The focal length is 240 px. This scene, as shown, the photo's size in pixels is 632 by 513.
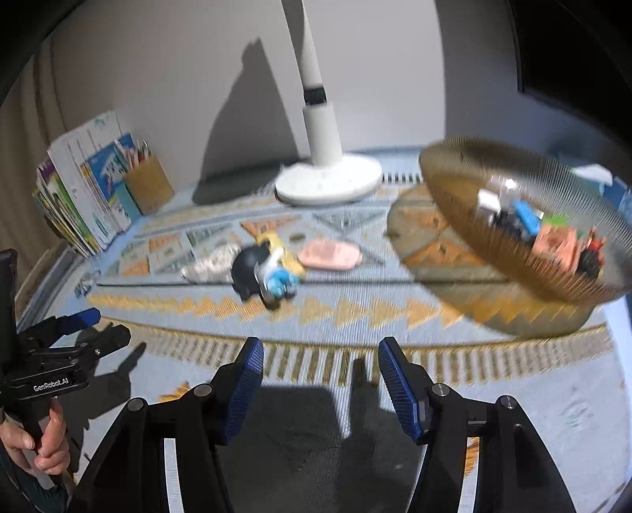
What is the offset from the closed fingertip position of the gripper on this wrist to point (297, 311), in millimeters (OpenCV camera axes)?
(-18, -12, 61)

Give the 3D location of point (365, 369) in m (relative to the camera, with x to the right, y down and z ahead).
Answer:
(0.030, 0.057, 0.147)

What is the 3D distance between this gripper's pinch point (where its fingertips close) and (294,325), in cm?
5.6

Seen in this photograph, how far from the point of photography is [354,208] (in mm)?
279

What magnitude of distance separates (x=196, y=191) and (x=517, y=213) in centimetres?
56.3

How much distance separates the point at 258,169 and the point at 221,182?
82mm

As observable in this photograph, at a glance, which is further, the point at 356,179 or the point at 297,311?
the point at 356,179

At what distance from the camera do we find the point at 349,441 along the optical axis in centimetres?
11.7

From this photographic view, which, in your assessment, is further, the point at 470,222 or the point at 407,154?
the point at 407,154

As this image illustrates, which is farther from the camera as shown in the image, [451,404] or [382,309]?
[382,309]

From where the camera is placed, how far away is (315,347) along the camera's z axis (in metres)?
0.165

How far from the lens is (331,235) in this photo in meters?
0.250

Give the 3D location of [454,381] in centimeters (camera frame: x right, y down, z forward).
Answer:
(8.6, 6.4, 12.7)

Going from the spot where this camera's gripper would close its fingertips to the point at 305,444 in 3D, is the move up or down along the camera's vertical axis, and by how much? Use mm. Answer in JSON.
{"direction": "down", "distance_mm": 60}

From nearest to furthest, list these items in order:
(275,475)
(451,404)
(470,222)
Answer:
(451,404), (275,475), (470,222)

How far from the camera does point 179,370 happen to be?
0.550 ft

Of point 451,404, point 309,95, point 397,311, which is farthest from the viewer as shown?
point 309,95

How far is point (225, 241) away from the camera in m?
0.284

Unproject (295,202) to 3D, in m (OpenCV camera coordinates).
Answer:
(-0.030, -0.100, 0.302)

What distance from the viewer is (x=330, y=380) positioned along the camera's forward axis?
147 mm

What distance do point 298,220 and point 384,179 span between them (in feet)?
0.474

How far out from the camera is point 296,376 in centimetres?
15.2

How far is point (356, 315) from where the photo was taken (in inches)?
6.99

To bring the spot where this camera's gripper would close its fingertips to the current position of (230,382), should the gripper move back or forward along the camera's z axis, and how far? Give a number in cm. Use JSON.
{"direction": "back", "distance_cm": 5.0}

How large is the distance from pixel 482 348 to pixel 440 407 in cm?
10.1

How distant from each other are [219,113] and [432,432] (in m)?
0.521

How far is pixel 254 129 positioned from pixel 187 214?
198 millimetres
